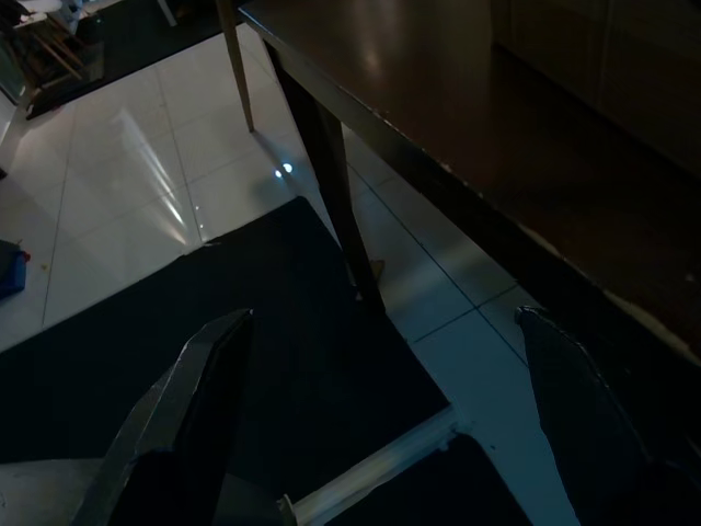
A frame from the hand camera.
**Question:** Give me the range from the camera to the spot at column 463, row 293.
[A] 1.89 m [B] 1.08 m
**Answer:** B

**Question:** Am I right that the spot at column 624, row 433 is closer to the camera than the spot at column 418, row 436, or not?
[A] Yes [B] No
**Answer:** A

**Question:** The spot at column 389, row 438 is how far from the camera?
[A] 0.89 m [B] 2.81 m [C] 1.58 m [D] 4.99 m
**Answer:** A

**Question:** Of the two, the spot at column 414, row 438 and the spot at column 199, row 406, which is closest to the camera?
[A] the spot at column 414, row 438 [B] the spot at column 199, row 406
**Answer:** B

